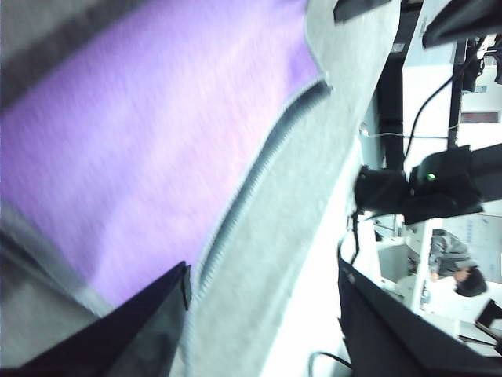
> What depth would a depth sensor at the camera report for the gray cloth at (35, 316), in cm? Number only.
12.5
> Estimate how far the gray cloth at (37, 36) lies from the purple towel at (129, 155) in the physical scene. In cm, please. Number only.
4.8
